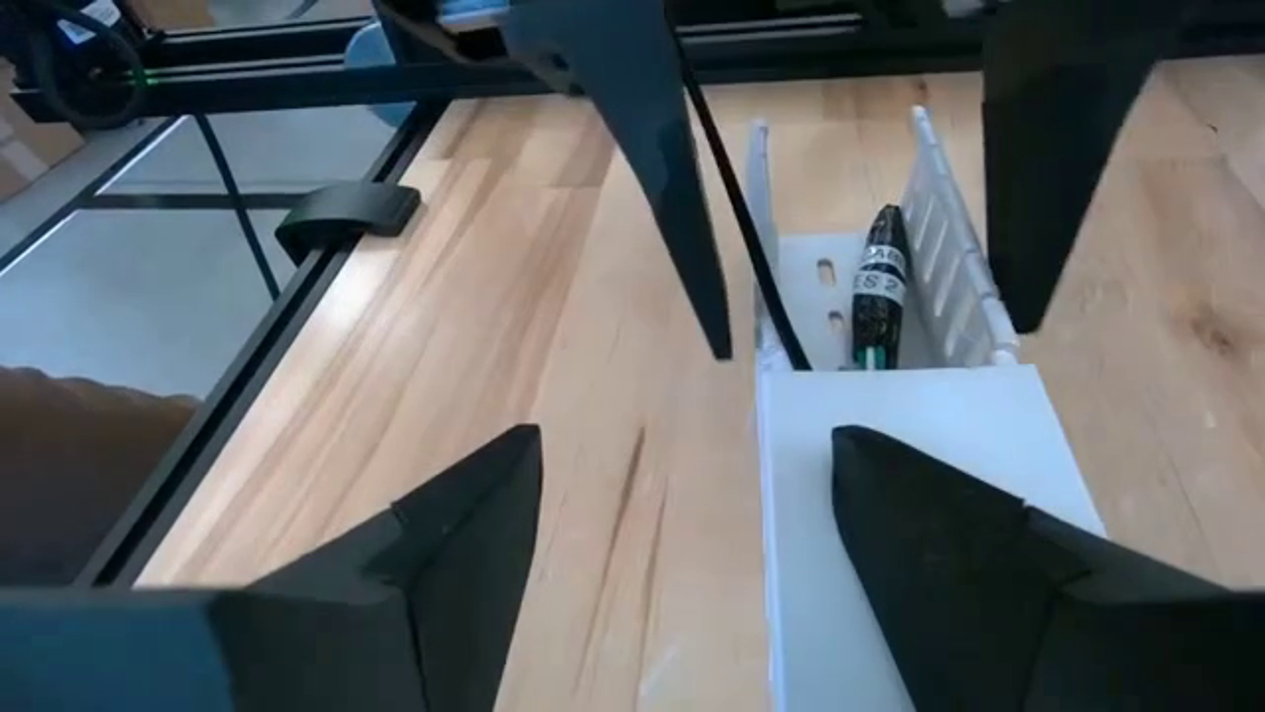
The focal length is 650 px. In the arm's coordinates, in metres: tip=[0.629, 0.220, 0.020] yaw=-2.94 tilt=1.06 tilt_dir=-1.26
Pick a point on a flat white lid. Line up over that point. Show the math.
Flat white lid: pixel (910, 412)
Spot straight below the gripper: (738, 679)
Offset right in the image ≈ 0.037 m
Offset up in the image ≈ 0.007 m
Image right, in the arm's axes = (cos(yaw), sin(yaw)) = (cos(-2.94), sin(-2.94)) = (-0.980, -0.200)
Image up, in the arm's axes = (-sin(yaw), cos(yaw)) = (0.200, -0.980)
Move = offset right * image right + offset up * image up = 0.037 * (-0.980, -0.200) + 0.007 * (0.200, -0.980) = (-0.035, -0.014) m
Goal = tip + move = (0.629, 0.220) + (-0.035, -0.014) = (0.594, 0.206) m
Distance to move = sqrt((-0.035)^2 + (-0.014)^2) = 0.038 m
Lined up already (within 0.02 m)? 0.038 >= 0.02, so no
